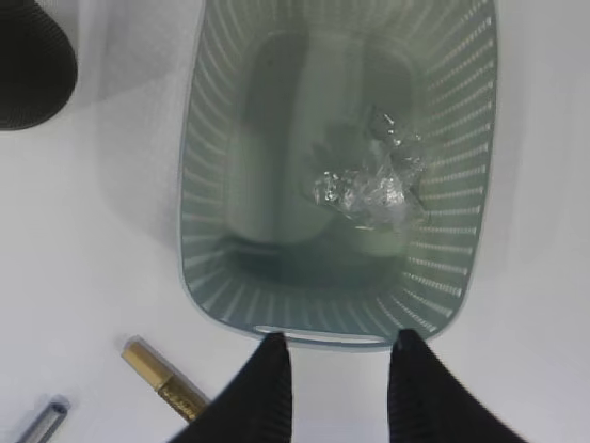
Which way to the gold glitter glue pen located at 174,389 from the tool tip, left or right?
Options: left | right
left
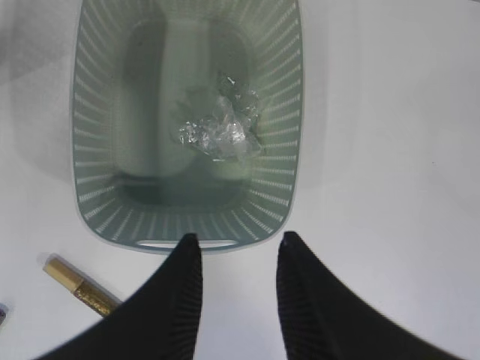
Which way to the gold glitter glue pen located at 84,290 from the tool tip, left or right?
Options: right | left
left
